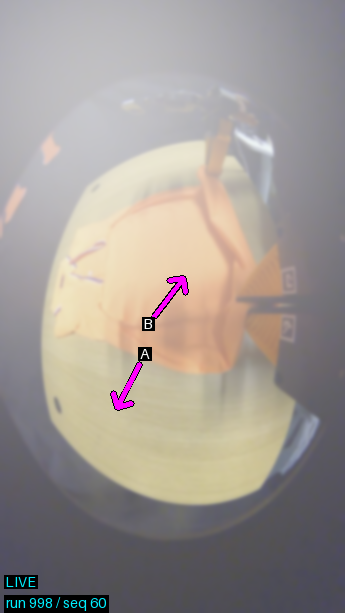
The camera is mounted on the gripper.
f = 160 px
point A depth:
213 millimeters.
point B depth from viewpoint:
219 millimeters.
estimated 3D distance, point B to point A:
252 millimeters.
